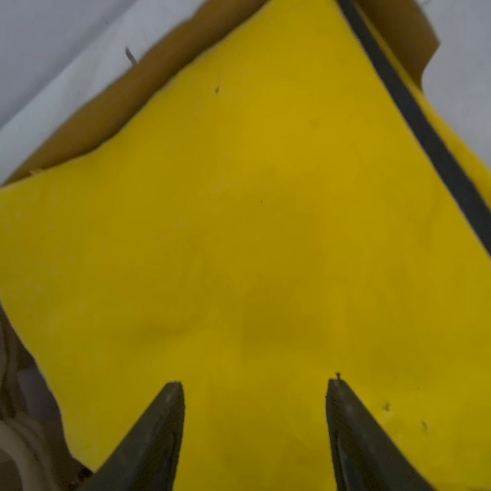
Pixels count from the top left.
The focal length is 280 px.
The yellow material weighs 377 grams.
Alignment to the yellow sheet at 268,212, two components please: lateral and vertical. In millimeters, please. No need to be exact. Digits only. Use signs: + is right and up.
[10, 36]
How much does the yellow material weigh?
377 grams
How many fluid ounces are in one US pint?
16 fluid ounces
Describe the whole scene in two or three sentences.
A big yellow piece of material with a dark stripe near its right side fills most of the view. Something brown shows along its upper edges, with a pale grey-white surface beyond, and some light cord-like strands are at the lower left. Two dark gripper fingers reach in from the bottom.
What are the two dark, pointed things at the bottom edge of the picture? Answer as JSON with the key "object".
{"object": "gripper fingers"}
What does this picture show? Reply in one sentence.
A close-up view of a large yellow sheet of material with a dark stripe along one side, with two dark gripper fingers at the bottom edge.
